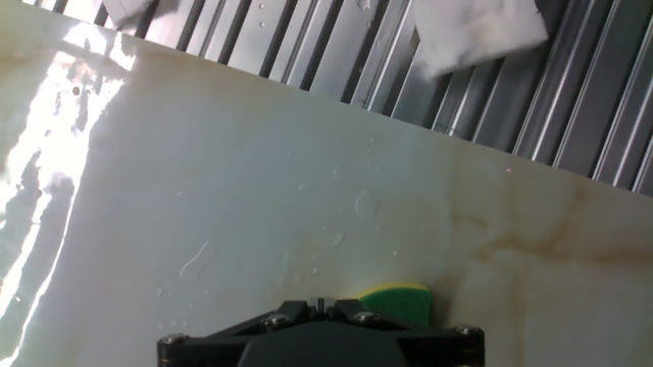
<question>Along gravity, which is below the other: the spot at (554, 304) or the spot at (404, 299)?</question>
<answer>The spot at (554, 304)</answer>
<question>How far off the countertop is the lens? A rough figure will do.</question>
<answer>Roughly 43 cm</answer>
